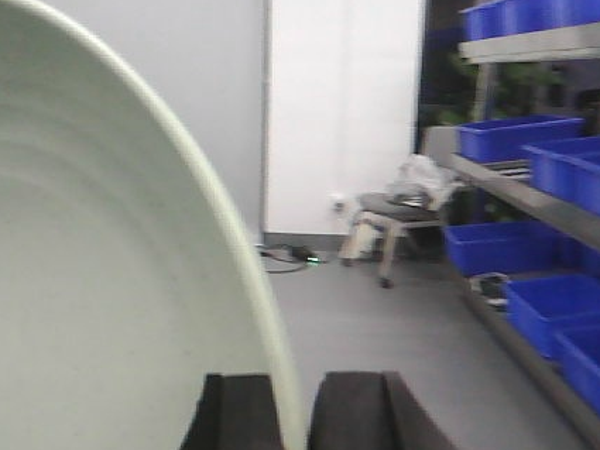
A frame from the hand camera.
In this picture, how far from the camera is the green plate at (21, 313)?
It's about 16.4 centimetres away.

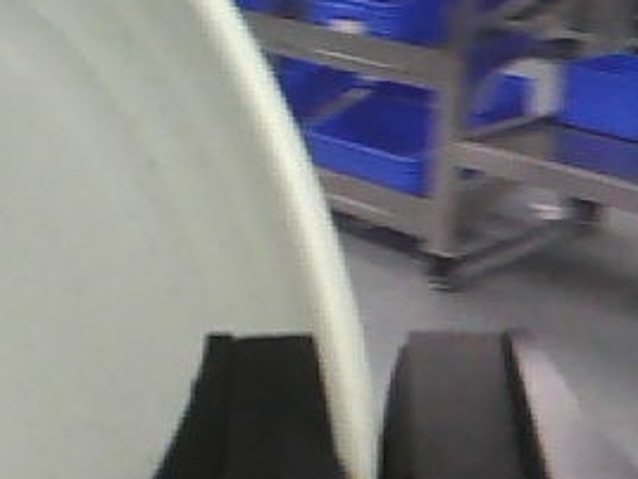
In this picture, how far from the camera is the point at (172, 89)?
It's about 13.6 centimetres away.

